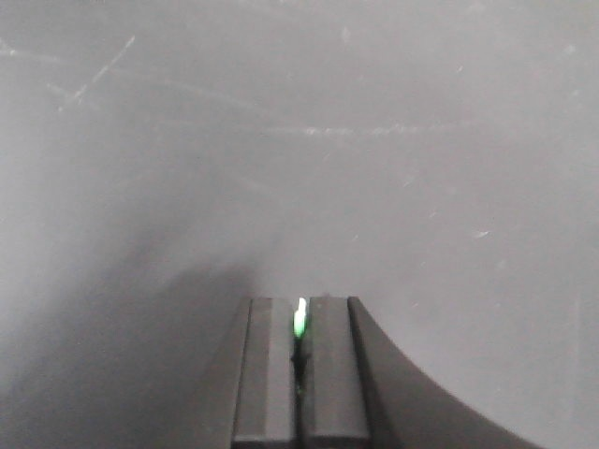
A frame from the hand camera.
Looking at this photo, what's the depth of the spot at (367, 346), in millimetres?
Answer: 95
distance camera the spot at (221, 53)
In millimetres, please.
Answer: 217
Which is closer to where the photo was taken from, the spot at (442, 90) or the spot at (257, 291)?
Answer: spot at (257, 291)
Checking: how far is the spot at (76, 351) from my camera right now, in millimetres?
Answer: 174
